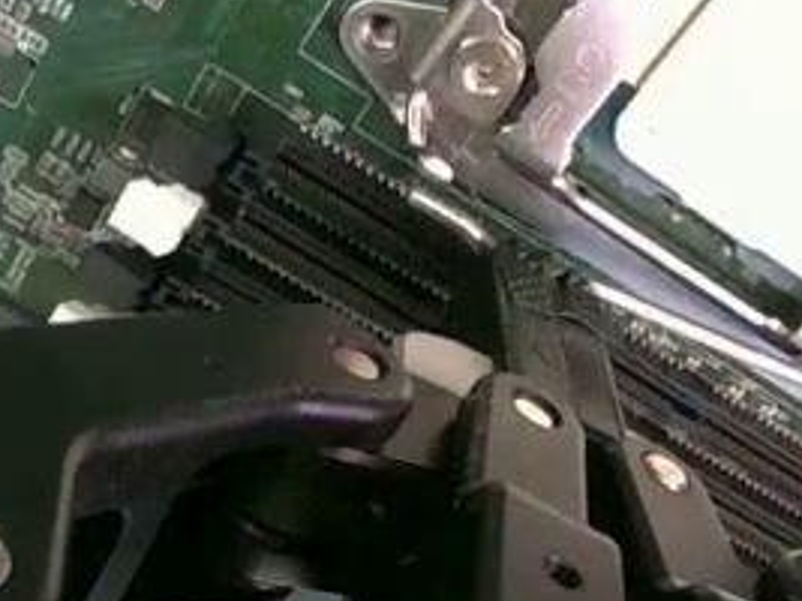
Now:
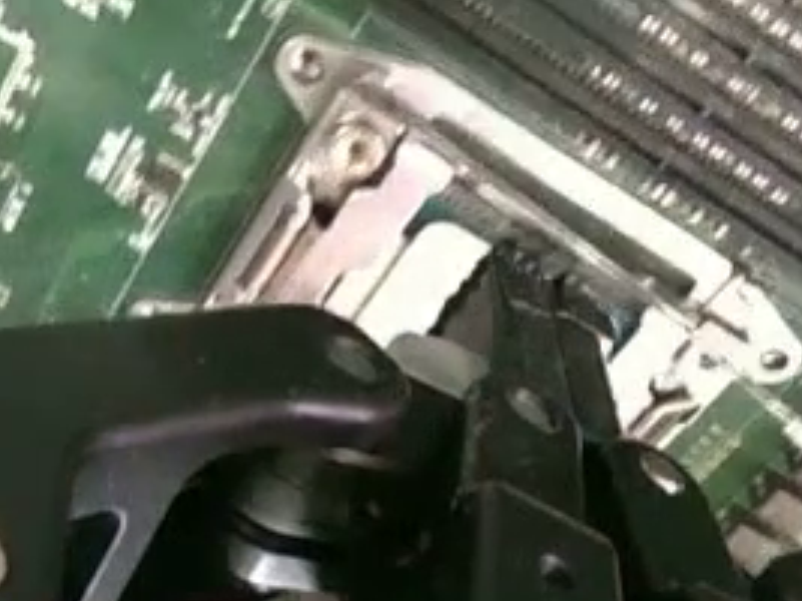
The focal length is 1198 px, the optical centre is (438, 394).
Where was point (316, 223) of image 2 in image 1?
out of view
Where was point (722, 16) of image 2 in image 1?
out of view
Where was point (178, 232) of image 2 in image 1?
out of view
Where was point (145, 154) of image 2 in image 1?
out of view
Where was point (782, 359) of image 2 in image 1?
out of view
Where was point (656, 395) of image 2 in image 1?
out of view
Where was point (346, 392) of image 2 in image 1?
on the gripper
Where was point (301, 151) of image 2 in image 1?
out of view
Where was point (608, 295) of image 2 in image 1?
out of view
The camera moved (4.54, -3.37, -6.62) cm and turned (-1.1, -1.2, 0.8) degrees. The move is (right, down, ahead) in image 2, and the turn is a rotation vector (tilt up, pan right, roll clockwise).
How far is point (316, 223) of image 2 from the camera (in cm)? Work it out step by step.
Same point in image 1: out of view, so can't triangulate
Depth by eye ≈ 19.2 cm
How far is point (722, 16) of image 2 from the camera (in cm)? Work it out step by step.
Same point in image 1: out of view, so can't triangulate
Depth by eye ≈ 17.2 cm
